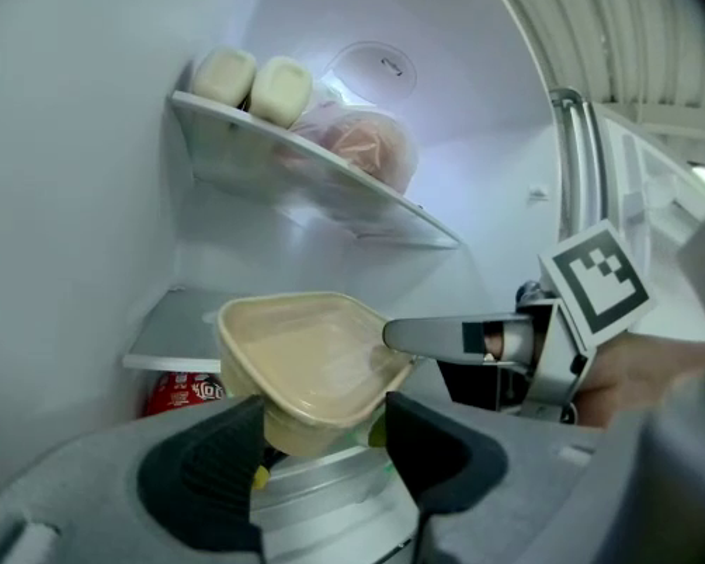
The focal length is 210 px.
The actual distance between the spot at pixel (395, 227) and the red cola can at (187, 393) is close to 40 cm.
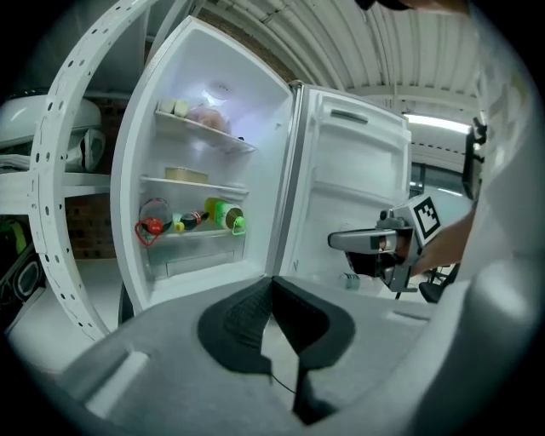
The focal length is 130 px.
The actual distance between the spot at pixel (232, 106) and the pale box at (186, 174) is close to 43 cm.
